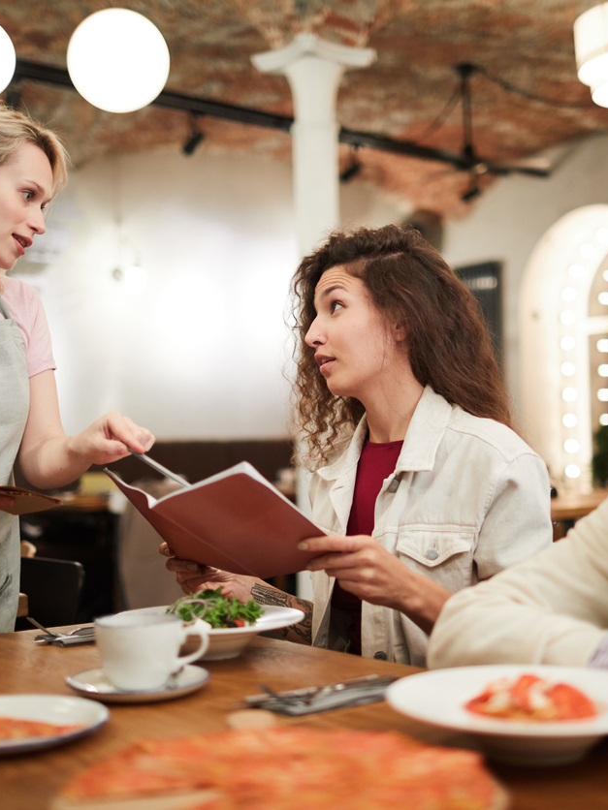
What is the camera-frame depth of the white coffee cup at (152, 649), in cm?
118.1
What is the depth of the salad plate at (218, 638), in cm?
143.8
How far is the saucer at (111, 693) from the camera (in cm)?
120.9
